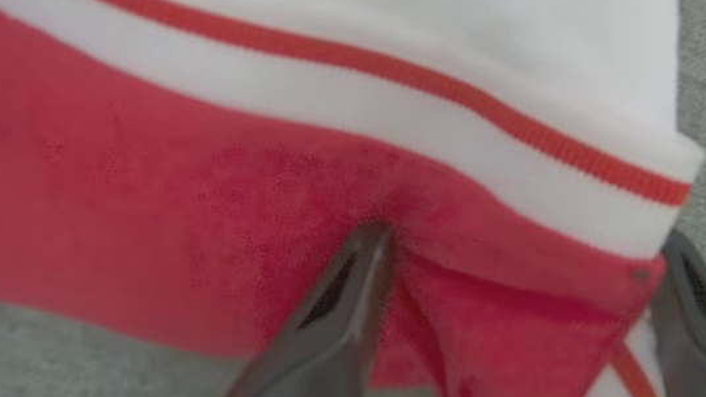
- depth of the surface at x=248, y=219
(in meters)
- Depth: 0.102 m.
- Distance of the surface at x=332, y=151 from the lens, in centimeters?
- That's 9.7 cm.
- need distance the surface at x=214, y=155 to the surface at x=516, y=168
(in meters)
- I get 0.043 m.
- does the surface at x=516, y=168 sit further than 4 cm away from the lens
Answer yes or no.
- Yes
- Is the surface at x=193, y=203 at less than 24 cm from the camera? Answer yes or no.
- Yes
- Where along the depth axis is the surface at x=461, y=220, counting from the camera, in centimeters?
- The surface at x=461, y=220 sits about 9.1 cm away.
